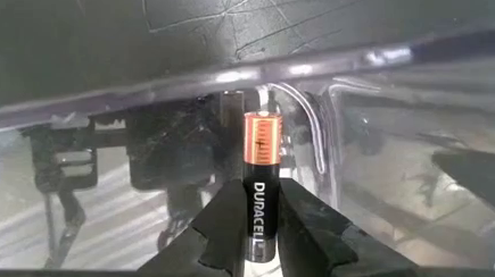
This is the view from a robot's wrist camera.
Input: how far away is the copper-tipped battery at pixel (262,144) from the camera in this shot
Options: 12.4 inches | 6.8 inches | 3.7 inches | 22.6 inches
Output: 3.7 inches
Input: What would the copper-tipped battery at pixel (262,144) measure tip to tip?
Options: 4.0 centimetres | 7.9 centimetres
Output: 4.0 centimetres
